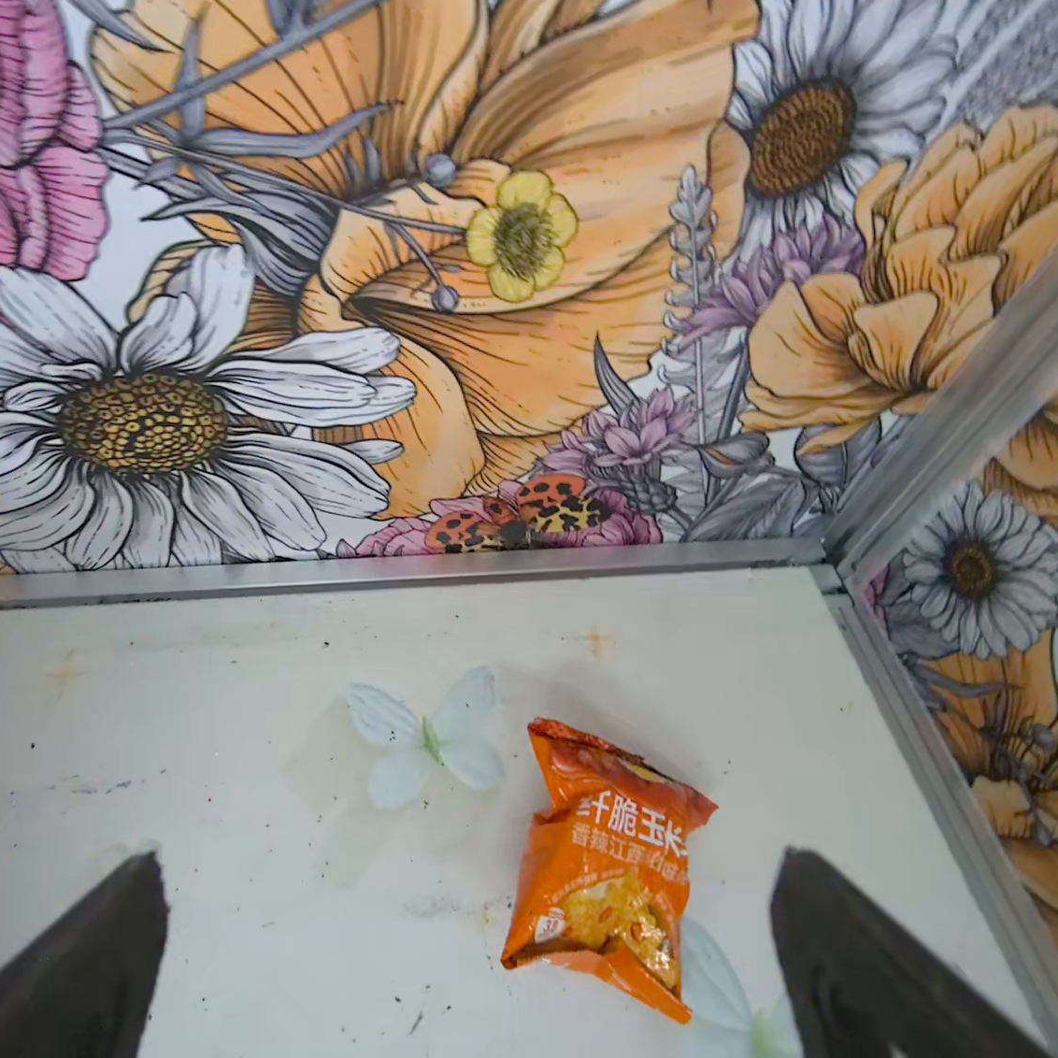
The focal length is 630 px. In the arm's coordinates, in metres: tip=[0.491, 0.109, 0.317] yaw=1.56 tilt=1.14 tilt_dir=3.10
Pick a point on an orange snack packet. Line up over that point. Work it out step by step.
Orange snack packet: at (603, 873)
Where the gripper would land: (425, 1013)
Offset right in the image ≈ 0.087 m
Offset up in the image ≈ 0.051 m
Image right, in the arm's axes = (cos(yaw), sin(yaw)) = (cos(1.56), sin(1.56)) = (0.011, 1.000)
Image up, in the arm's axes = (-sin(yaw), cos(yaw)) = (-1.000, 0.011)
Move = offset right × image right + offset up × image up = 0.087 × (0.011, 1.000) + 0.051 × (-1.000, 0.011) = (-0.050, 0.088) m
New position = tip + move = (0.491, 0.109) + (-0.050, 0.088) = (0.441, 0.197) m
Length of the move = √((-0.050)² + 0.088²) = 0.101 m
Lined up before the move (within 0.02 m)? 0.101 ≥ 0.02, so no
